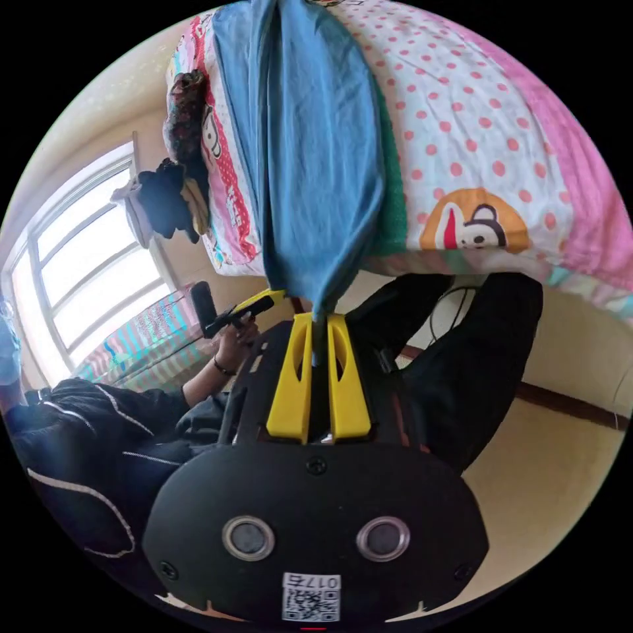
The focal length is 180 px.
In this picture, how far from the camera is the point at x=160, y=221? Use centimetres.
45.7 centimetres.
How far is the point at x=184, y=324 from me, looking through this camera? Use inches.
43.7 inches.
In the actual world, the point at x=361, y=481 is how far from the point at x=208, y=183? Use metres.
0.752 metres.
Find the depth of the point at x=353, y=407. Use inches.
2.6 inches.
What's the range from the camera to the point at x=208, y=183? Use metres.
0.452 metres.
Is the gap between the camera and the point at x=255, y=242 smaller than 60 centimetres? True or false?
True.
